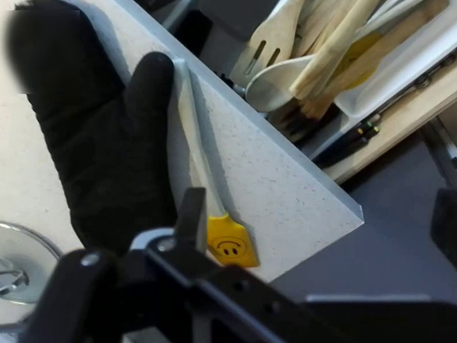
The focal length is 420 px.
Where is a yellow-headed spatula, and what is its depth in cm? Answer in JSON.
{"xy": [202, 158], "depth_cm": 49.8}
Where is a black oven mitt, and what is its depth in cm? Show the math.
Location: (109, 150)
Opposite edges: (44, 138), (171, 89)
Span in the image = √((171 − 44)² + (138 − 89)²) = 136 px
True span ≈ 15.8 cm
Depth = focal length × true span ÷ span in the image = 420 × 15.8 ÷ 136 = 48.8 cm
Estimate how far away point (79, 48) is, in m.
0.430
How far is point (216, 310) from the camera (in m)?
0.088
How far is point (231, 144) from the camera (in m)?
0.506
